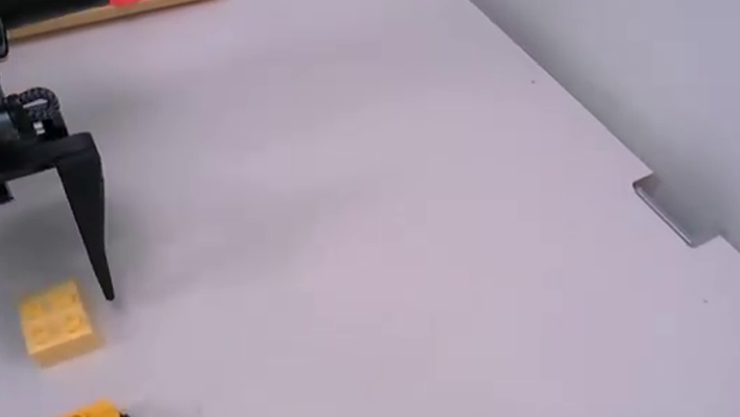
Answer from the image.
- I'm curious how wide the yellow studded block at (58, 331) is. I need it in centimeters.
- 3.3 cm wide.
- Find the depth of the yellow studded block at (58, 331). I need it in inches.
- The depth is 11.4 in.
